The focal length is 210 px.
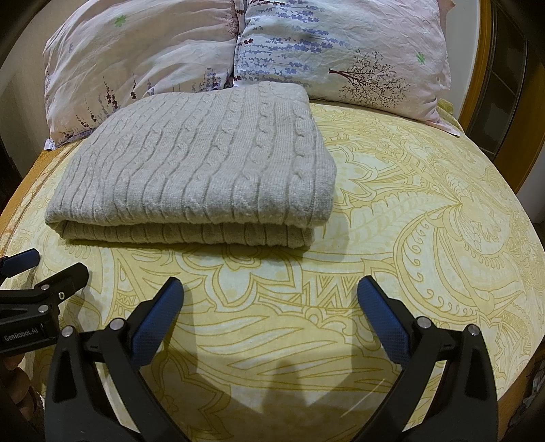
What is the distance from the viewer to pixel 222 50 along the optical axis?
248 millimetres

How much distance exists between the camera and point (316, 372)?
75mm

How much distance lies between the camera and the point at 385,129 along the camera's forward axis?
0.236 metres

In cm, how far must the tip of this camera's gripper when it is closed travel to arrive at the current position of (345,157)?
12.6

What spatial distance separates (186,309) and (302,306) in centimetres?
6.0

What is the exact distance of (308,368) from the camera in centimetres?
7.7

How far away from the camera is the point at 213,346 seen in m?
0.083

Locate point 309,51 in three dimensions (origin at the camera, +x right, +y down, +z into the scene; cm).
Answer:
(5.3, -24.3, 22.4)

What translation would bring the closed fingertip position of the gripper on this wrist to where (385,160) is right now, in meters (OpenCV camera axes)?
(0.111, -0.096, 0.050)

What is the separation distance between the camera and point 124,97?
0.853 feet

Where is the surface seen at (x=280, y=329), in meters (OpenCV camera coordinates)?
(0.004, 0.051, 0.090)

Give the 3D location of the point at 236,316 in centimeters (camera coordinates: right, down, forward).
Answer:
(-1.8, 4.6, 9.4)

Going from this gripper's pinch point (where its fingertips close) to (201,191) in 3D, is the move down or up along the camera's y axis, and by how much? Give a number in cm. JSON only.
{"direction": "up", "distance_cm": 5.1}

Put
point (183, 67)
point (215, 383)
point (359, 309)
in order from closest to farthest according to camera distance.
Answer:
point (215, 383) < point (359, 309) < point (183, 67)

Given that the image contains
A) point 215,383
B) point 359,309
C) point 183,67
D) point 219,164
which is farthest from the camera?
point 183,67

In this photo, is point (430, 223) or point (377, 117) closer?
point (430, 223)

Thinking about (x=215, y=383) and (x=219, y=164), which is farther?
(x=219, y=164)

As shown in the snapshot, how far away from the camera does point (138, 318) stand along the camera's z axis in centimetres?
6.5

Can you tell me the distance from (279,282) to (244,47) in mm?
329

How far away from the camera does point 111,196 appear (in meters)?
0.104

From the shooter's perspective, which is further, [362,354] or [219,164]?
[219,164]

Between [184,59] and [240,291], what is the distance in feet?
1.140

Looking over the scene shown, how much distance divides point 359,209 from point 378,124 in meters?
0.192

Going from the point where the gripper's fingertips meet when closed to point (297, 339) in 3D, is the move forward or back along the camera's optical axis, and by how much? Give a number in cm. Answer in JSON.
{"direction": "back", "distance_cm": 4.3}

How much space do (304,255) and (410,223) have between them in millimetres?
85

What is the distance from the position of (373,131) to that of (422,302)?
0.213 metres

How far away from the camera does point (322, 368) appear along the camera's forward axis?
0.077m
